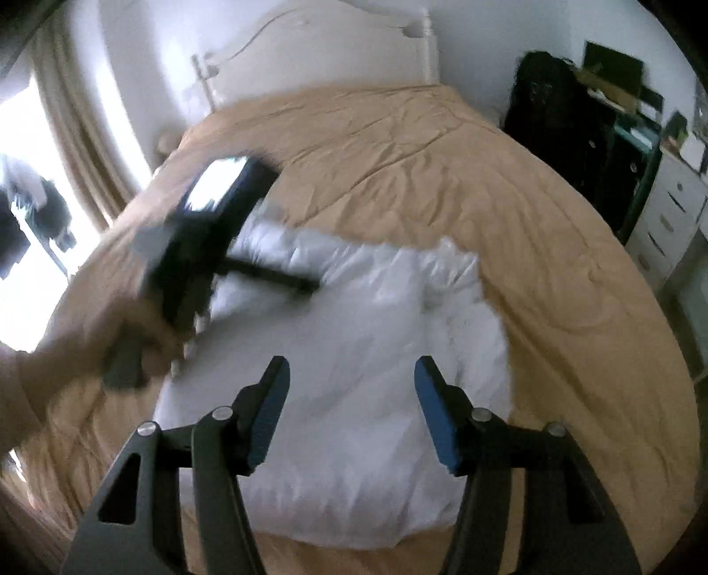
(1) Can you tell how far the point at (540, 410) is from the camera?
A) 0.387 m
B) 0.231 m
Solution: B) 0.231 m
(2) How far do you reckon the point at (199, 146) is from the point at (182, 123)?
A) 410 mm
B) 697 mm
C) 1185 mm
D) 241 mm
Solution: B) 697 mm
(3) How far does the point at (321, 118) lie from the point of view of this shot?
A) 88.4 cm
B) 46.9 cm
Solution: A) 88.4 cm
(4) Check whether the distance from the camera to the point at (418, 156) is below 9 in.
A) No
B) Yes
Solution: A) No
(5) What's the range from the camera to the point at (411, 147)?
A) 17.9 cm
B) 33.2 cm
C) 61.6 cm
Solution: C) 61.6 cm
